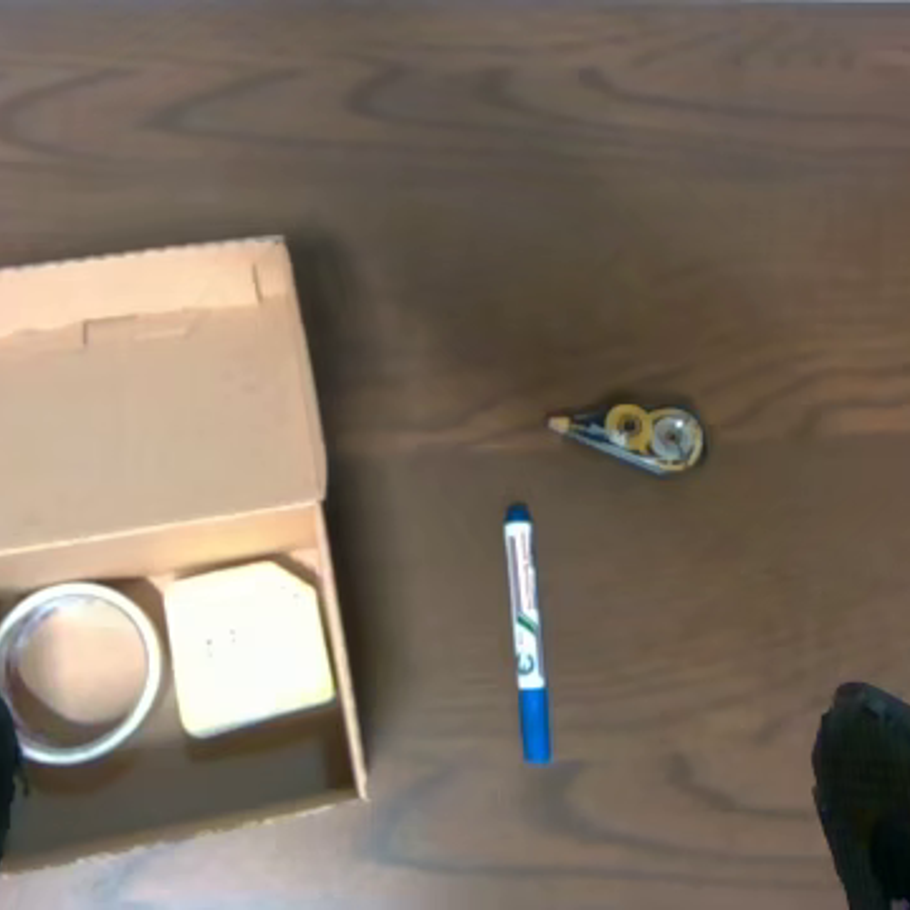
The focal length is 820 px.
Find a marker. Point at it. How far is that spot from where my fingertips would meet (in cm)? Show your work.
Where the fingertips would meet: pixel (407, 752), depth: about 9.5 cm
Marker: pixel (521, 532), depth: about 47.2 cm
Ahead = object depth - fingertip depth = 47.2 - 9.5 = 37.7 cm
Right of the fingertips: about 6.5 cm
Down from the fingertips: about 1.2 cm
Distance = sqrt(ahead^2 + right^2 + down^2) = sqrt(37.7^2 + 6.5^2 + 1.2^2) = 38.3 cm
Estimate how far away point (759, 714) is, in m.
0.465
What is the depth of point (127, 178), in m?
0.539
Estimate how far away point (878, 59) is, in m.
0.614
